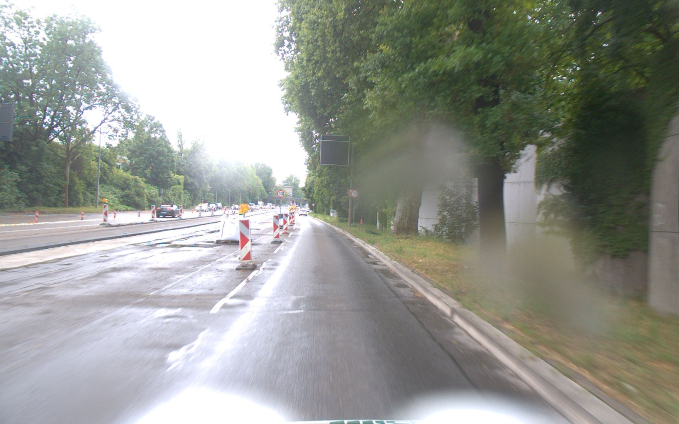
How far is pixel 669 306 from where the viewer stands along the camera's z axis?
9249mm

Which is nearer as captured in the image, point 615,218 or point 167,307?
point 167,307

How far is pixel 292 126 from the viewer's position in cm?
5686

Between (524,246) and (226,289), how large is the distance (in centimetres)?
1196

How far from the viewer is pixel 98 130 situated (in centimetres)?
5913

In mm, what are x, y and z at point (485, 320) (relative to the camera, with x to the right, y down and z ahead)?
(1805, 1370, 7339)

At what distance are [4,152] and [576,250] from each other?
1976 inches

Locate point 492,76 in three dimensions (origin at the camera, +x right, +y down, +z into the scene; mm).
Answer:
(3454, -2958, 13400)

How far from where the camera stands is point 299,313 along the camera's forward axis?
841 centimetres

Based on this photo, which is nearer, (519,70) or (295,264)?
(519,70)

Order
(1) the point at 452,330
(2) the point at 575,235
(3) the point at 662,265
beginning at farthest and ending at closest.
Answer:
(2) the point at 575,235, (3) the point at 662,265, (1) the point at 452,330

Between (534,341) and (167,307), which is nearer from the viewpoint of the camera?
(534,341)

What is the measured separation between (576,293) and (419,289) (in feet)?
9.27

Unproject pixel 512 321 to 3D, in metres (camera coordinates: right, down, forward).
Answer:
(2.15, 1.39, 7.36)

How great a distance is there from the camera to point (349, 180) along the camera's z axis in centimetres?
4752

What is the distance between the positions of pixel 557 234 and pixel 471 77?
7.38 meters

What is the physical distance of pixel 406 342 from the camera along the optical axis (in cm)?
665

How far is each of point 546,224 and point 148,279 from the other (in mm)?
12391

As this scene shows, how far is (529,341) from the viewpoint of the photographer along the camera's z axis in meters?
6.10

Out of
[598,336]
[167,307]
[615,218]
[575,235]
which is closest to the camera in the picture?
[598,336]

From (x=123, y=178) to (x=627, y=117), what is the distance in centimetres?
7679

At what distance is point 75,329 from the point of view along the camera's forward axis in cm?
717

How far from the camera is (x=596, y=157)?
44.0ft
